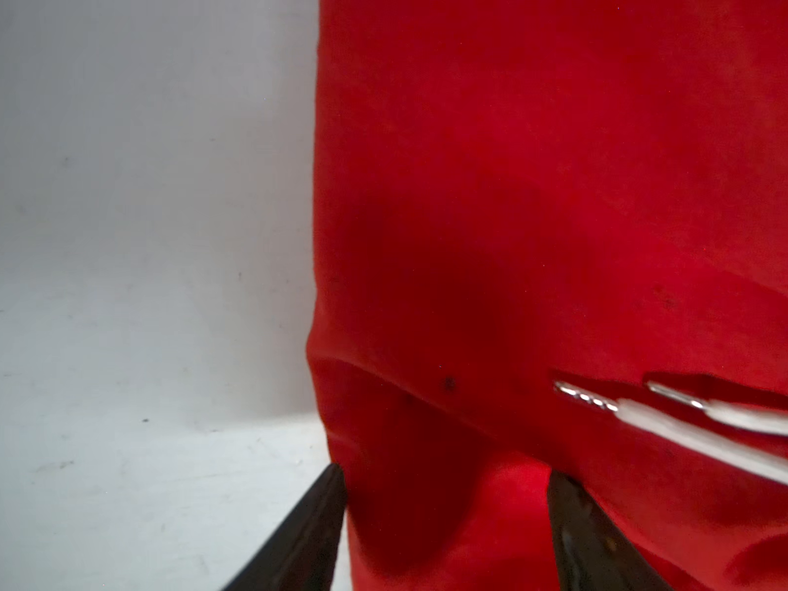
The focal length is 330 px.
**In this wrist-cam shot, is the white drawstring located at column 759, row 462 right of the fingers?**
Yes.

